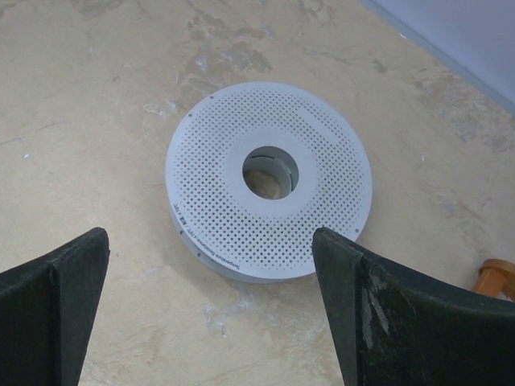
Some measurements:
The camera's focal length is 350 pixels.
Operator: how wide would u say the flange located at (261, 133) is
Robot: 197 millimetres.
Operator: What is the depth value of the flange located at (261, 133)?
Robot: 344 millimetres.
